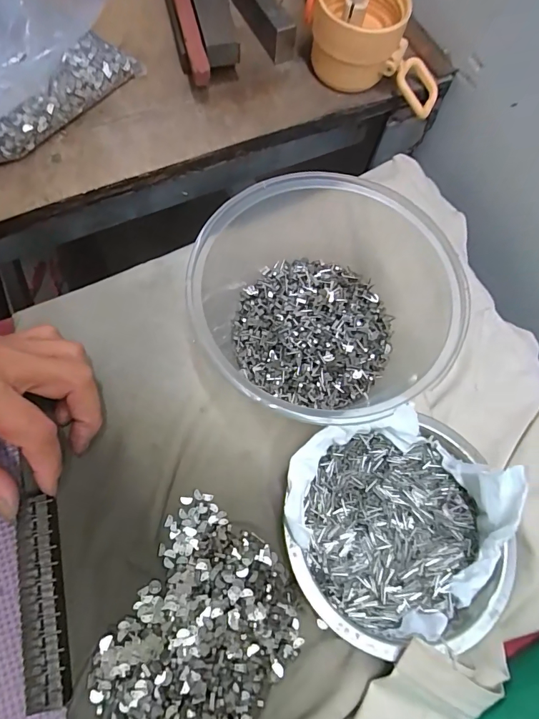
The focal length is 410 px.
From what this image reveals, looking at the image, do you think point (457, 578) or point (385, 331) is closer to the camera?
point (457, 578)

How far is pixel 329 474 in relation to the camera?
235 mm

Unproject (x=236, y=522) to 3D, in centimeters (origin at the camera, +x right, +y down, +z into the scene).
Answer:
(-1.9, 9.2, 23.1)

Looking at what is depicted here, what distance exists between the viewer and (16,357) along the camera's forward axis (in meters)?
0.215

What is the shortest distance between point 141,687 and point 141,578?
0.047 metres

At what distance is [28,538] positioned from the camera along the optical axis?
0.217 meters

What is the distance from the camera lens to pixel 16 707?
0.665 feet

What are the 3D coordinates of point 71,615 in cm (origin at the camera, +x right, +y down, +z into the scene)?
(-10.3, 13.3, 21.4)

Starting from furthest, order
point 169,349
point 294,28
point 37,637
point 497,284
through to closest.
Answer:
point 497,284 → point 294,28 → point 169,349 → point 37,637

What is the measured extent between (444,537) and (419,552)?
0.057 feet

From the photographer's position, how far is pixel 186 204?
1.162ft

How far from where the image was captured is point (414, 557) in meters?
0.225

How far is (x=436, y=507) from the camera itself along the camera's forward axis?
235mm

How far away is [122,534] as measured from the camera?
22.7 centimetres

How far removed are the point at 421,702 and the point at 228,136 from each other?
0.347m

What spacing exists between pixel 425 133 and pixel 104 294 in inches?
12.01

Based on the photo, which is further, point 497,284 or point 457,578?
point 497,284

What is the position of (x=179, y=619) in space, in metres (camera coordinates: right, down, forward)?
(-0.047, 0.135, 0.213)

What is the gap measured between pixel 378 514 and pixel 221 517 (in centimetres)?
8.8

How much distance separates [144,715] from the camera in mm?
196

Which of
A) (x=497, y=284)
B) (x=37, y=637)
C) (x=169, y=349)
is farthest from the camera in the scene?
(x=497, y=284)

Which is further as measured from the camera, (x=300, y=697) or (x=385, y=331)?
(x=385, y=331)

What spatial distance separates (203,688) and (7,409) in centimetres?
16.5
